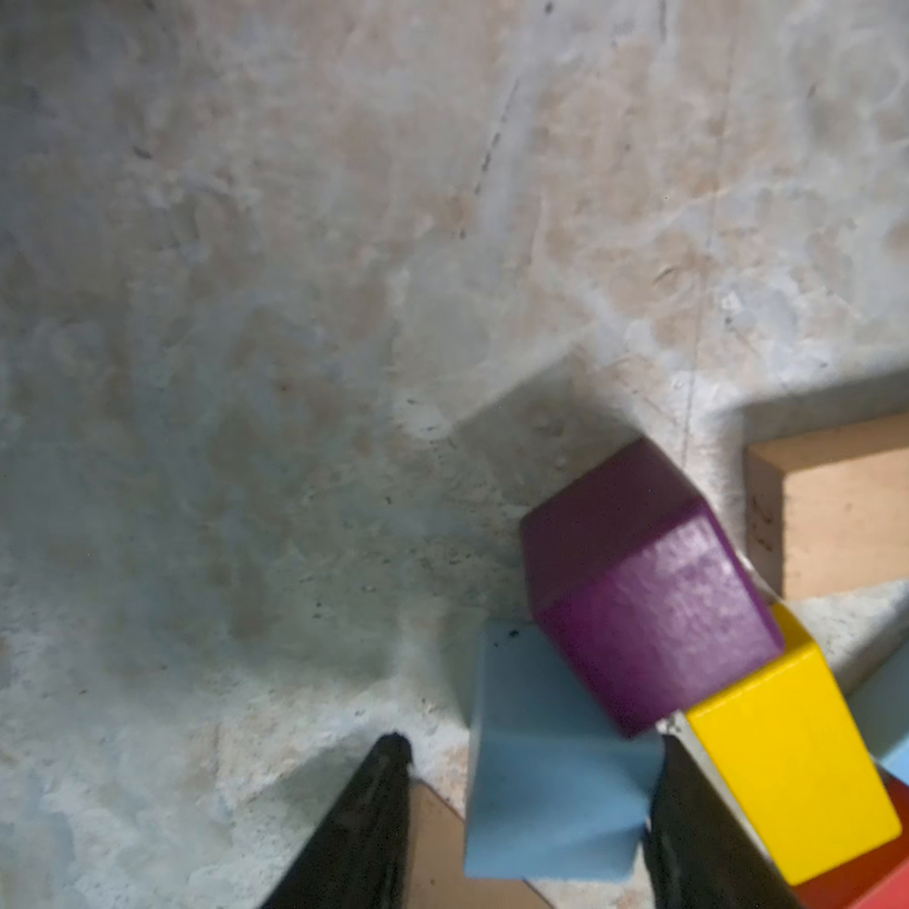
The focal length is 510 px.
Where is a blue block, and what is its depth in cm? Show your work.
Location: (516, 708)
Edges: (470, 748), (664, 761)
Span in pixels = √((664 - 470)² + (761 - 748)²) = 194 px
Real span ≈ 3.2 cm
Depth = focal length × real span / span in pixels = 510 × 3.2 / 194 = 8.4 cm
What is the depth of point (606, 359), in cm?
9.2
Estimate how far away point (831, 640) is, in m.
0.115
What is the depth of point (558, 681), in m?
0.092
